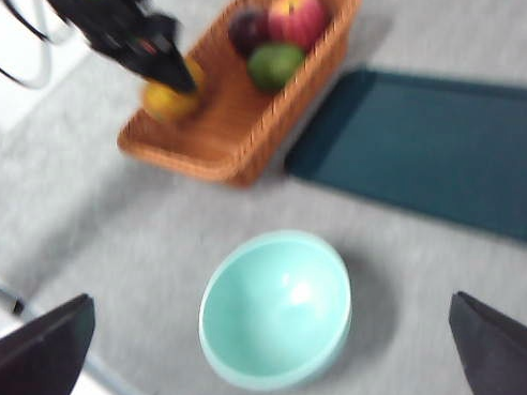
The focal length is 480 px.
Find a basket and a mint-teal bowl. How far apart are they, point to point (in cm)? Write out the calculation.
Basket: at (242, 99), depth ~ 59.4 cm
Mint-teal bowl: at (276, 309), depth ~ 40.4 cm
Gap across the image ~ 21.8 cm
Depth gap = 59.4 - 40.4 = 19.0 cm
Straight-line distance = sqrt(gap across the image**2 + depth gap**2) = sqrt(21.8**2 + 19.0**2) = 28.9 cm
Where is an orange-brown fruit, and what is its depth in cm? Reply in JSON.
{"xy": [174, 101], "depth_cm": 56.0}
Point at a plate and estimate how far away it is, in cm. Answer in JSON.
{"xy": [447, 151], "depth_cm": 44.3}
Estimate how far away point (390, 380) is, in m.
0.35
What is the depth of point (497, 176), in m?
0.41
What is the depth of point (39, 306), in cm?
52.5
